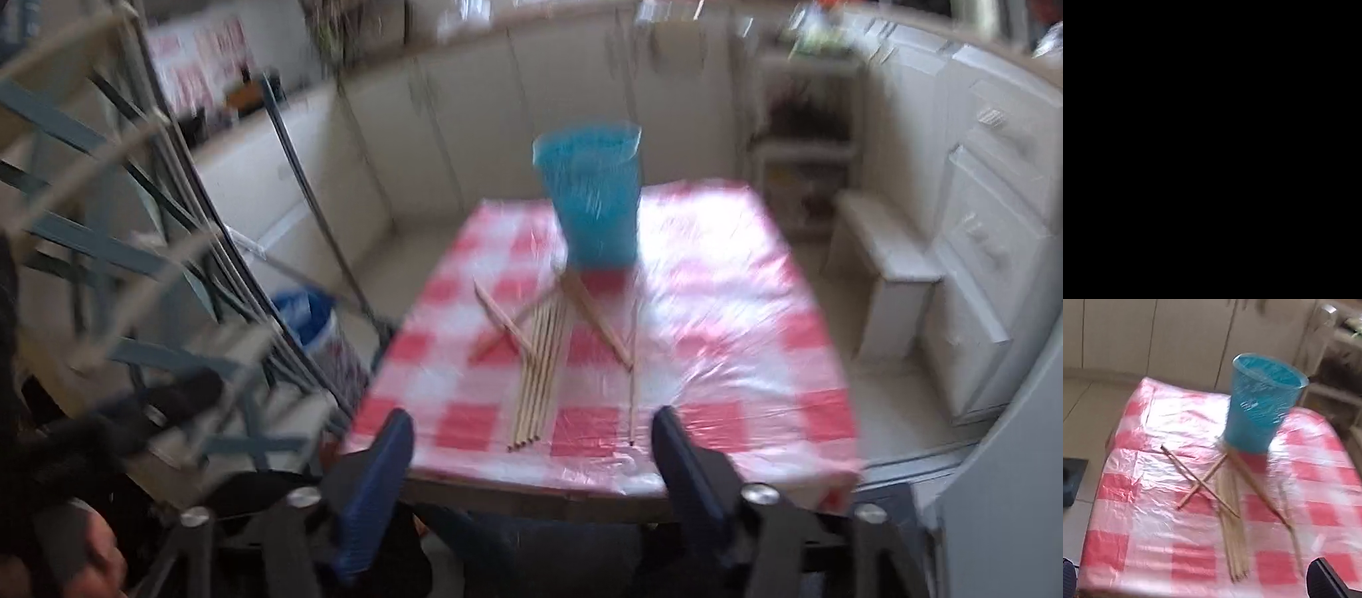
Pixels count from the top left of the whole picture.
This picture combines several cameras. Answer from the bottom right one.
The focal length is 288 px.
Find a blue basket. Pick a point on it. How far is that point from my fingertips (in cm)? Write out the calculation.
Where the fingertips would meet: at (1189, 554), depth ≈ 13.1 cm
Blue basket: at (1262, 400), depth ≈ 45.2 cm
Forward = object depth - fingertip depth = 45.2 - 13.1 = 32.1 cm
Right of the fingertips ≈ 12.0 cm
Down from the fingertips ≈ -16.5 cm
Straight-line distance = sqrt(forward^2 + right^2 + down^2) = sqrt(32.1^2 + 12.0^2 + (-16.5)^2) = 38.0 cm
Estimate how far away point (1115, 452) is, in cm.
46.5
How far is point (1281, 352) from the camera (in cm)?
128.7
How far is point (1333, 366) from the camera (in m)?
1.197
